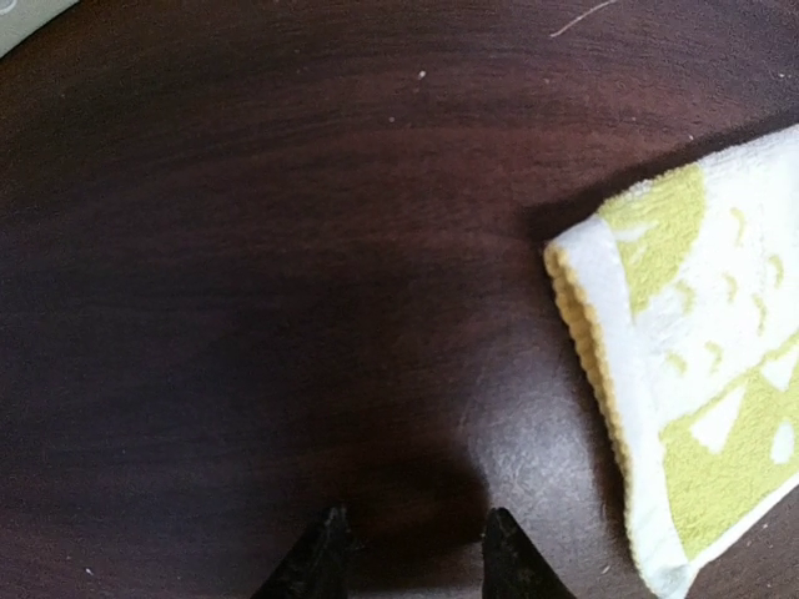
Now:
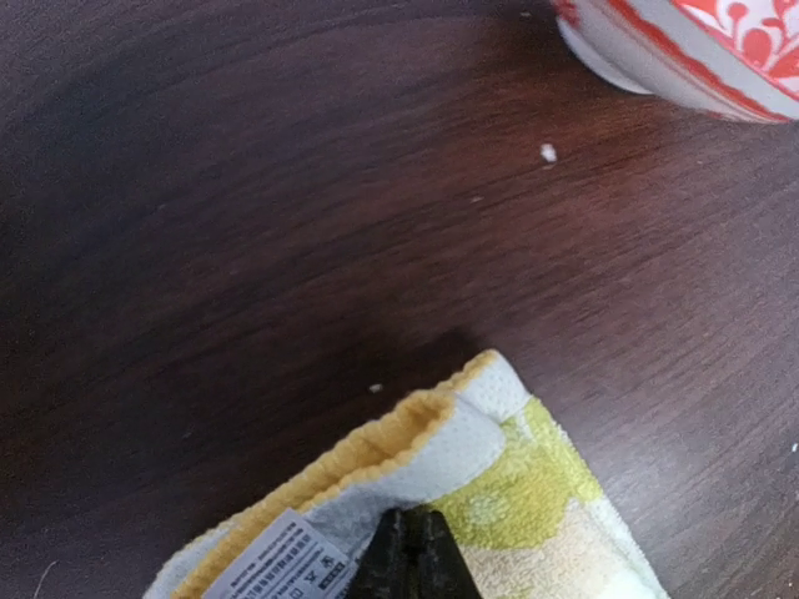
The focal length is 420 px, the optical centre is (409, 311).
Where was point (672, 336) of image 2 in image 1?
out of view
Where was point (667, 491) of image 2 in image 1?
out of view
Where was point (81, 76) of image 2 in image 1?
out of view
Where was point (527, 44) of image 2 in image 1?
out of view
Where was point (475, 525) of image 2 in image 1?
moved
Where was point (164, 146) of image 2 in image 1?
out of view
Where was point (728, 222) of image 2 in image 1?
out of view
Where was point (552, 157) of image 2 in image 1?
out of view
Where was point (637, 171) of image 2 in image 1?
out of view
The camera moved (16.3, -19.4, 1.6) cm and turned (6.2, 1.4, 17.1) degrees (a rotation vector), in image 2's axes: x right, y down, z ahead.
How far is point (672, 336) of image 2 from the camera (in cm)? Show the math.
In image 1: out of view, so can't triangulate
Depth ~ 10.9 cm
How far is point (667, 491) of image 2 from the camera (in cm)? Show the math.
In image 1: out of view, so can't triangulate
Depth ~ 10.7 cm
